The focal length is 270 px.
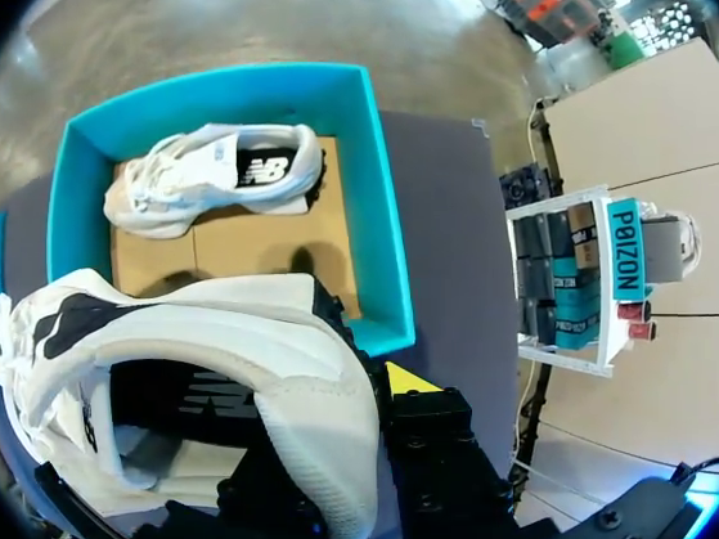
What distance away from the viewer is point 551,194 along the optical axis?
1.201 m

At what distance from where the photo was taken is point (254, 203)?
0.991ft

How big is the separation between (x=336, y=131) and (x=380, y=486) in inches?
23.19

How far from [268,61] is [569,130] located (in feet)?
6.976

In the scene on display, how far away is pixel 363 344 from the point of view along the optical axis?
243mm

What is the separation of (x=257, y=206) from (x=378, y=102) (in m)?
1.267

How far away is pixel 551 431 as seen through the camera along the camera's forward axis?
1295 mm

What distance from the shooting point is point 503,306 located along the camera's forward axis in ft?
1.495

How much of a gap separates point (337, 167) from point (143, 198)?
25.9 centimetres

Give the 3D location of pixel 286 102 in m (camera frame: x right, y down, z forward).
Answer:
(-0.088, -0.196, 0.266)

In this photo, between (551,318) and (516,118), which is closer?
(551,318)

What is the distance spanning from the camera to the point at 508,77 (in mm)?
1654

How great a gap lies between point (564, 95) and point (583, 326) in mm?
2905

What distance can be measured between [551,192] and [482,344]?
127.8 centimetres

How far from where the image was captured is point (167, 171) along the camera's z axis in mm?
222

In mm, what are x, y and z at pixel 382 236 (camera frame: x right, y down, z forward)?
(22, -32, 261)

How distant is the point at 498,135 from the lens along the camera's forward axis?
151.8cm

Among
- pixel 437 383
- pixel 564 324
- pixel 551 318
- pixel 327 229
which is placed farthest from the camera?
pixel 551 318

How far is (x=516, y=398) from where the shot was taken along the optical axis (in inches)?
18.47

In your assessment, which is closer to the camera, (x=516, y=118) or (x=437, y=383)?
(x=437, y=383)

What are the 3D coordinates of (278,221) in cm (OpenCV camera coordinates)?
(-10.6, -6.2, 33.9)

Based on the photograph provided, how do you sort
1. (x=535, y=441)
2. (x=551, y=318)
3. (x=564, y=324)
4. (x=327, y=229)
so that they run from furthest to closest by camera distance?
(x=535, y=441) → (x=551, y=318) → (x=564, y=324) → (x=327, y=229)

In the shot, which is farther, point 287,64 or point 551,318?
point 551,318
